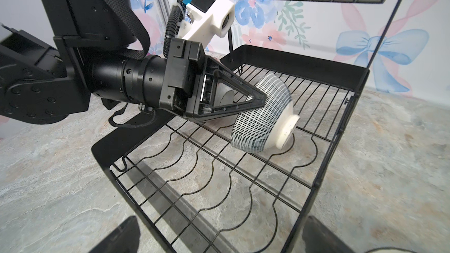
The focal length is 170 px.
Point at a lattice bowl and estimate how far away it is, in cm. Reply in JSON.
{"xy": [265, 122], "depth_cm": 20.7}
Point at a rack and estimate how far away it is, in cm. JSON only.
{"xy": [302, 60], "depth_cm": 38.3}
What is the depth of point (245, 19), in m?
0.521
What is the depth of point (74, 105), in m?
0.182
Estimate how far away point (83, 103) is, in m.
0.186
